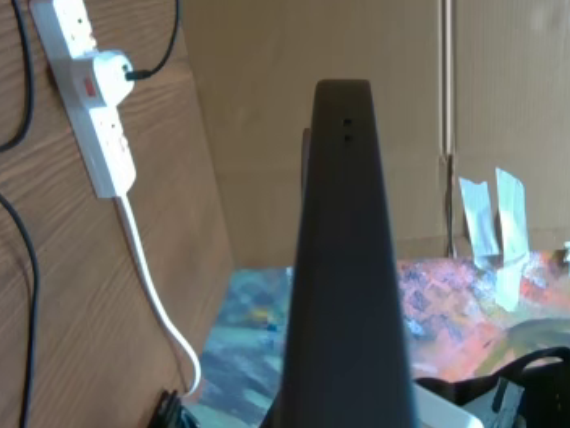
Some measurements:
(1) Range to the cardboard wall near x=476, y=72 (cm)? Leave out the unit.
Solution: 88.2
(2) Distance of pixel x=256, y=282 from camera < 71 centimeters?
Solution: no
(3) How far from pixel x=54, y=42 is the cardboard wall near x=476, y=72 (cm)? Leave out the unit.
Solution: 66.2
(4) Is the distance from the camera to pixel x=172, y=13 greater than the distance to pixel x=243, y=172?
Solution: no
